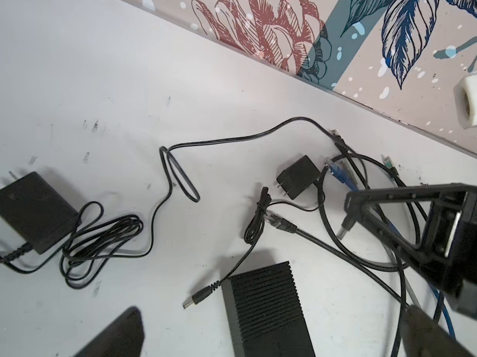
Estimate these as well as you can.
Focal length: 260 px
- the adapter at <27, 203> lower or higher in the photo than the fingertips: higher
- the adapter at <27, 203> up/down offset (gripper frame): down by 2.4 cm
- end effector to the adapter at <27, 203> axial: 10.7 cm
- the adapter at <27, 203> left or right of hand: left
